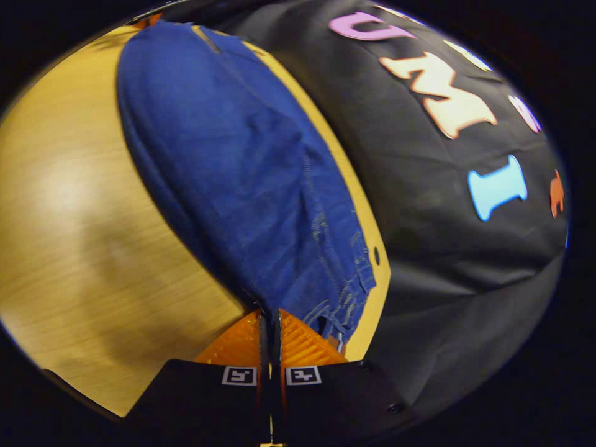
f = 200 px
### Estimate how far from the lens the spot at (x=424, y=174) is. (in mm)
It's 475 mm away.

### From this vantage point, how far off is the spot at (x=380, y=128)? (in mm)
It's 498 mm away.

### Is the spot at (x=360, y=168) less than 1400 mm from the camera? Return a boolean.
true

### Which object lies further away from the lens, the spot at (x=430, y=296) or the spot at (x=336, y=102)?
It would be the spot at (x=430, y=296).

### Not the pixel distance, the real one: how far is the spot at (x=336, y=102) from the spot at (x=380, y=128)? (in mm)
Roughly 178 mm in a straight line.

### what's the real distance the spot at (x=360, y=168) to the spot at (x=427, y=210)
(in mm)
Roughly 261 mm.

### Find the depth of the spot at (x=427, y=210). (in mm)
515 mm from the camera.

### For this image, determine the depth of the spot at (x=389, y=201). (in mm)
Maybe 579 mm.

